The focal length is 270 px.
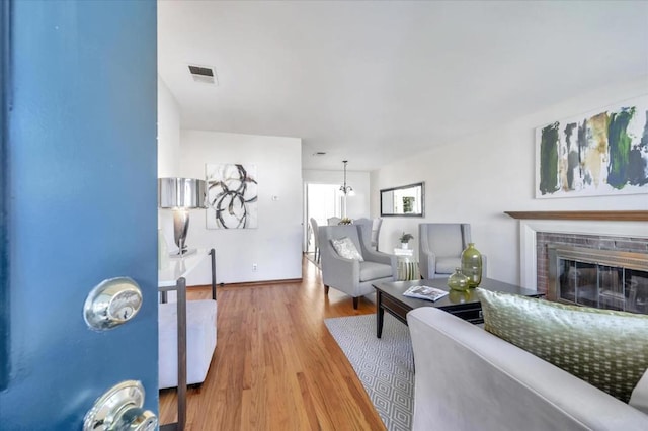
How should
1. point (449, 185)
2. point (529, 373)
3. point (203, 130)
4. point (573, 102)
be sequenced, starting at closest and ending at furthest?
point (529, 373), point (573, 102), point (203, 130), point (449, 185)

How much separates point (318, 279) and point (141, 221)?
409 centimetres

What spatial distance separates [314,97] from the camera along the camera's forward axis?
2.76 meters

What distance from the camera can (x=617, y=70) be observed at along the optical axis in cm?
229

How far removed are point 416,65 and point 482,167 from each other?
251 cm

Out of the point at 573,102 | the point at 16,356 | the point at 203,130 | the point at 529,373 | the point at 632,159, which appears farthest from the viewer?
the point at 203,130

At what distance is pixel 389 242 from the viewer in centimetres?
670

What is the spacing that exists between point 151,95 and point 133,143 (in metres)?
0.11

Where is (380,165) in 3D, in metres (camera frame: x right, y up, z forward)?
(1.43, 1.27, 6.79)

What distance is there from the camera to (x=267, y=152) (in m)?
4.14

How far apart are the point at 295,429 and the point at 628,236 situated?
10.6 ft

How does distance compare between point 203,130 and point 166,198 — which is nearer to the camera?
point 166,198

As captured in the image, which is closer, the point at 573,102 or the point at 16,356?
the point at 16,356

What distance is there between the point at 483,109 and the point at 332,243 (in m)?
2.39

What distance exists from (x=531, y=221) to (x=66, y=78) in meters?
4.07

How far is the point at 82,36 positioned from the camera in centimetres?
32

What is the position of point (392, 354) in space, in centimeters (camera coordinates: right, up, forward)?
(52, -106, 203)

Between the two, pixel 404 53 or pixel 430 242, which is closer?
pixel 404 53

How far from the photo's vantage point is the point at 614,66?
223cm

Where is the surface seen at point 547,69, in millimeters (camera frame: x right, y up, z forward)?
(1897, 1243, 2268)

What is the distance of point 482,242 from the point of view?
3.99 m

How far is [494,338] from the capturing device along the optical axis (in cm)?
86

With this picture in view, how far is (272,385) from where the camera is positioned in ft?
5.57
